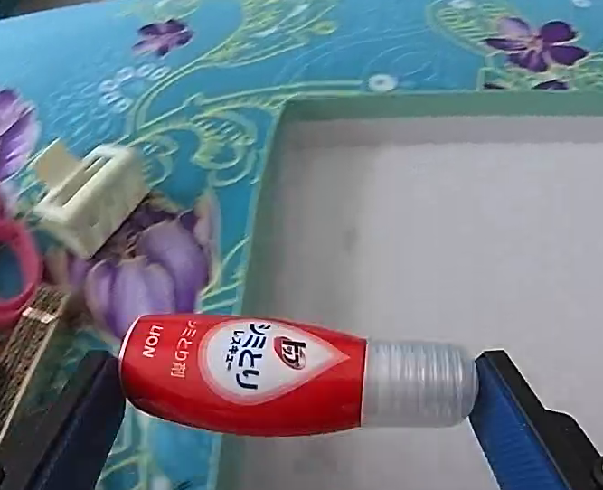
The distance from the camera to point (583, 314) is 20.1 centimetres.
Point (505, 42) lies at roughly 31.5 centimetres from the camera.
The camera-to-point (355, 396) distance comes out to 10.1 centimetres.
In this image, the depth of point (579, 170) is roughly 24.8 centimetres.
